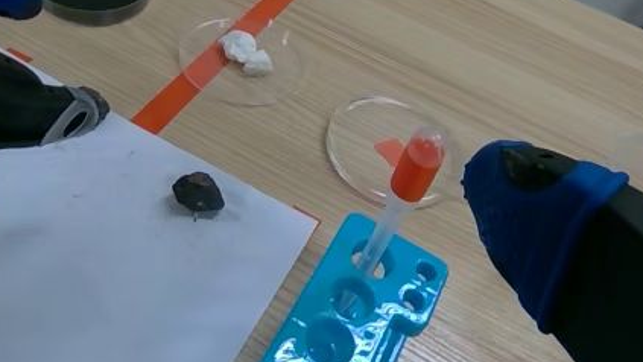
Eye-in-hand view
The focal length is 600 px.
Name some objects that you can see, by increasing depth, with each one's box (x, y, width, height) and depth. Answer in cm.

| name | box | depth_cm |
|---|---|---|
| plastic pipette with red bulb | [356, 128, 89, 147] | 19.5 |
| black rock | [172, 172, 53, 41] | 33.1 |
| red plastic object | [375, 138, 29, 31] | 40.4 |
| clear petri dish | [325, 96, 137, 111] | 40.5 |
| clear petri dish | [178, 18, 126, 88] | 41.5 |
| white chunk | [243, 50, 31, 28] | 42.0 |
| white chunk | [219, 30, 38, 34] | 42.3 |

